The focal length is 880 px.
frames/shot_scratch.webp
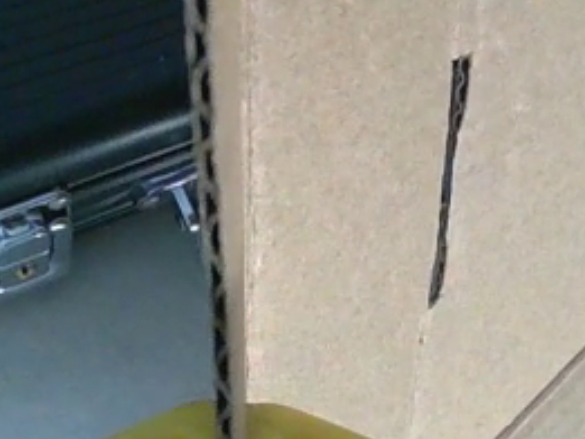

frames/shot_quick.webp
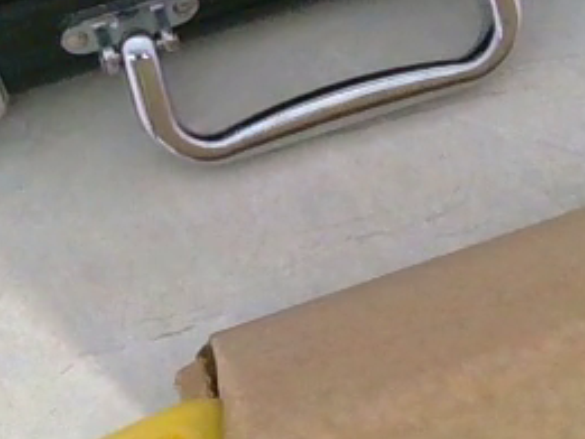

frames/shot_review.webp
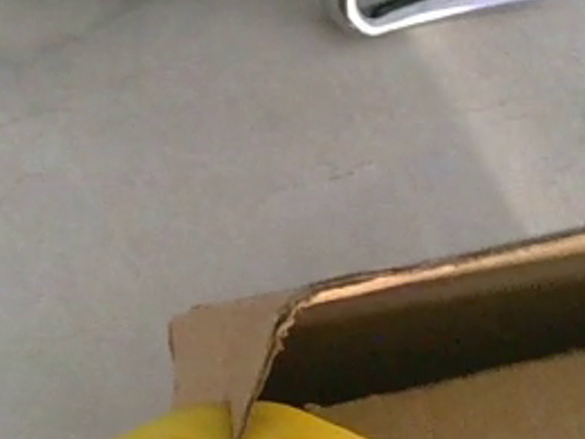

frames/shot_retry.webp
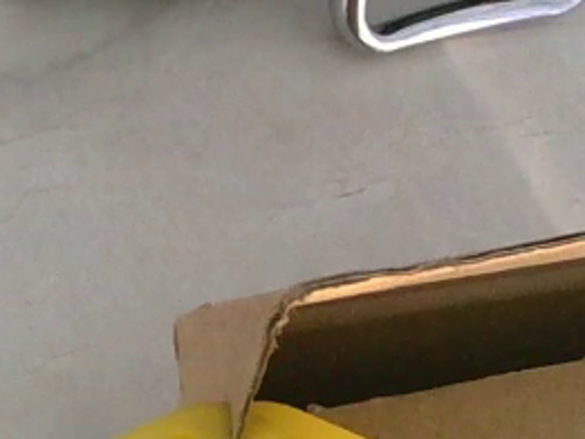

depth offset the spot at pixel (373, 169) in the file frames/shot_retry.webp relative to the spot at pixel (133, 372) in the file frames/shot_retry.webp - 3.9 cm.
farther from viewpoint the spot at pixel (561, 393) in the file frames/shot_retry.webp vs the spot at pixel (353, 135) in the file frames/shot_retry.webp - The spot at pixel (353, 135) in the file frames/shot_retry.webp.
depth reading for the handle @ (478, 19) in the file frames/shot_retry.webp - 27.9 cm.
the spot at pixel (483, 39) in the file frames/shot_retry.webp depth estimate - 28.9 cm.
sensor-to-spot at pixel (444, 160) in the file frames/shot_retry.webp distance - 27.3 cm.
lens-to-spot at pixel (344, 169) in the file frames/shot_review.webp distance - 26.1 cm.
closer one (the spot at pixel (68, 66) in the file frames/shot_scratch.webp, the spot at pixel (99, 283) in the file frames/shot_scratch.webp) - The spot at pixel (68, 66) in the file frames/shot_scratch.webp.
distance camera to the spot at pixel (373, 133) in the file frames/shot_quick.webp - 23.4 cm.
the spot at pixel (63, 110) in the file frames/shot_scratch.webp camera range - 19.0 cm.
